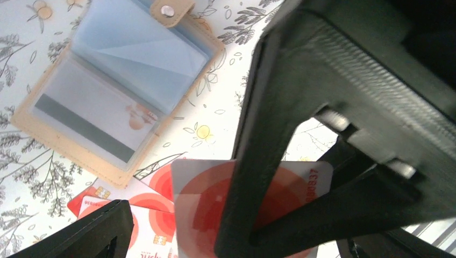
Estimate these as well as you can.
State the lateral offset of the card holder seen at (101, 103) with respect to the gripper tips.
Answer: The arm's lateral step to align the jaws with the card holder seen at (101, 103) is 11.1 centimeters left.
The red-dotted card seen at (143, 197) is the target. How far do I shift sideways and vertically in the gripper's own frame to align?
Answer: The in-plane displacement from the gripper axis to the red-dotted card seen at (143, 197) amounts to 8.2 centimeters left and 7.6 centimeters down.
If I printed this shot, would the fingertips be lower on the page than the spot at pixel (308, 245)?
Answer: No.
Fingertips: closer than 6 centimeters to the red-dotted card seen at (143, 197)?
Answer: No.
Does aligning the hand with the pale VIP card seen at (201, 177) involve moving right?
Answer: No.
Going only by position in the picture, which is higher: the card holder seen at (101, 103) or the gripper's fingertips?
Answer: The card holder seen at (101, 103) is higher in the picture.
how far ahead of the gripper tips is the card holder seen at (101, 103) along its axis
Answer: Projected onto the approach axis, the distance from the fingertips to the card holder seen at (101, 103) comes to 11.2 centimeters.
